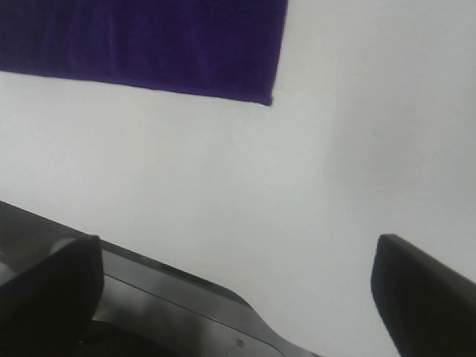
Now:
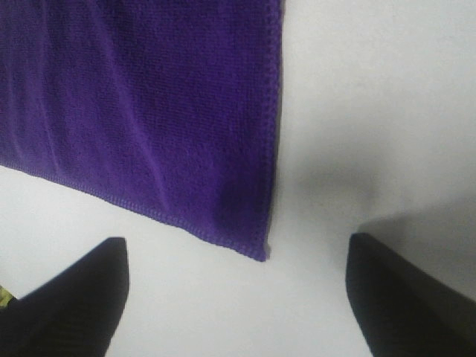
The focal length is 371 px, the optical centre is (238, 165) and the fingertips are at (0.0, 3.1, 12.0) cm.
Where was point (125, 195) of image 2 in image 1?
[172, 81]
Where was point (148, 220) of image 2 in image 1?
[188, 96]
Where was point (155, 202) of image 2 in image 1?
[197, 82]
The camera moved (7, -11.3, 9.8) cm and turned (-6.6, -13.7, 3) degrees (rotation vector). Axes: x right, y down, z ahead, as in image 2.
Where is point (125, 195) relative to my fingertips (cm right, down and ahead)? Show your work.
Same point in image 1: (172, 81)
Lens distortion: small
With the camera's turn undone = (172, 81) rotated by (6.6, 13.7, -3) degrees = (255, 38)
Shift in y = 38 - 195 = -157 px
Pixels from centre = 38 - 165 = -127 px
Depth = (focal length * move down - pixels from centre * move ahead) / shift = (371 * (-11.3) - (-127) * 9.8) / (-157) = (-4192.3 - (-1244.6)) / (-157) = -2947.7 / (-157) = 18.8 cm
Right of the camera = (x - centre x) * depth / focal length = (125 - 238) * 18.8 / 371 = -5.7 cm
Down from the camera = (y - centre y) * depth / focal length = (195 - 165) * 18.8 / 371 = 1.5 cm
Offset = (right, down, depth) - fingertips = (-5.7, 1.5, 18.8) - (0.0, 3.1, 12.0) = (-5.7, -1.6, 6.8) cm
Between the fingers? no
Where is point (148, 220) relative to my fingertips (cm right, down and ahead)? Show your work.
Same point in image 1: (188, 96)
Lens distortion: small
With the camera's turn undone = (188, 96) rotated by (6.6, 13.7, -3) degrees = (272, 51)
Shift in y = 51 - 220 = -169 px
Pixels from centre = 51 - 165 = -114 px
Depth = (focal length * move down - pixels from centre * move ahead) / shift = (371 * (-11.3) - (-114) * 9.8) / (-169) = (-4192.3 - (-1117.2)) / (-169) = -3075.1 / (-169) = 18.2 cm
Right of the camera = (x - centre x) * depth / focal length = (148 - 238) * 18.2 / 371 = -4.4 cm
Down from the camera = (y - centre y) * depth / focal length = (220 - 165) * 18.2 / 371 = 2.7 cm
Offset = (right, down, depth) - fingertips = (-4.4, 2.7, 18.2) - (0.0, 3.1, 12.0) = (-4.4, -0.4, 6.2) cm
Between the fingers? no
